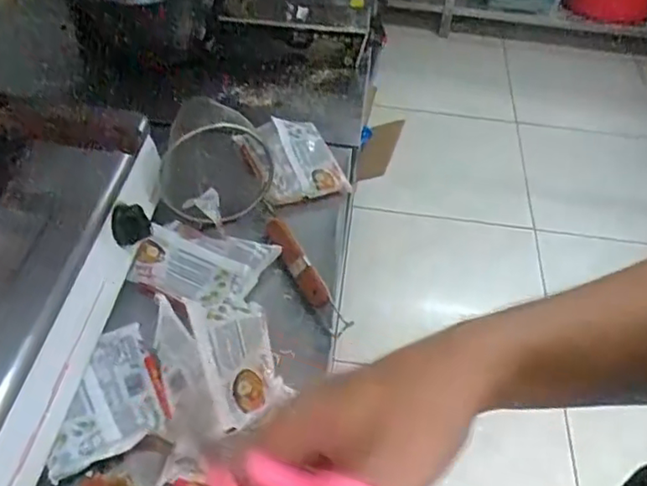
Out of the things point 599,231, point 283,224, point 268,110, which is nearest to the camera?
point 283,224

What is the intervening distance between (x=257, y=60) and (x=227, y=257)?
457mm

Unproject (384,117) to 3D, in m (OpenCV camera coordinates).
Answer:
(0.241, -0.496, 2.451)

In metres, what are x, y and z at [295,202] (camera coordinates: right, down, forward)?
(-0.036, -0.052, 0.795)

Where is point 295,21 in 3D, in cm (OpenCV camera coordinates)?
(-4.7, -37.3, 104.3)

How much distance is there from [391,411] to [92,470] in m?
0.370

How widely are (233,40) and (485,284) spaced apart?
1.274m

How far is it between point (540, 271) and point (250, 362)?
5.384ft

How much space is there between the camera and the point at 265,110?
3.169 ft

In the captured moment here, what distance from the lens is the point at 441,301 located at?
2.038 m

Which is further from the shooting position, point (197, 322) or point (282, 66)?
point (282, 66)

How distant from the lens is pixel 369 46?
1.049m

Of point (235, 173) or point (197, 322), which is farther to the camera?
point (235, 173)

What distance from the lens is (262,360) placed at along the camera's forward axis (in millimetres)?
551

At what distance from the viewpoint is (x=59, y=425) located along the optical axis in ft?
1.799

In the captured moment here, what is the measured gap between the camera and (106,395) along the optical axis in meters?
0.585

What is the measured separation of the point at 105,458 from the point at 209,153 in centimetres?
42.4

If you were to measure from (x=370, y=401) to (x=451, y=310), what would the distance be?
179.9 centimetres

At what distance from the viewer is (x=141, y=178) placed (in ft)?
2.315

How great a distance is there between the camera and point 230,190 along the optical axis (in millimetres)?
837

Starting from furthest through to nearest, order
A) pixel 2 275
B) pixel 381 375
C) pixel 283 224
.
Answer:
pixel 283 224, pixel 2 275, pixel 381 375

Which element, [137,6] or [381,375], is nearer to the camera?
[381,375]

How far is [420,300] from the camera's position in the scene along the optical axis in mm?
1992
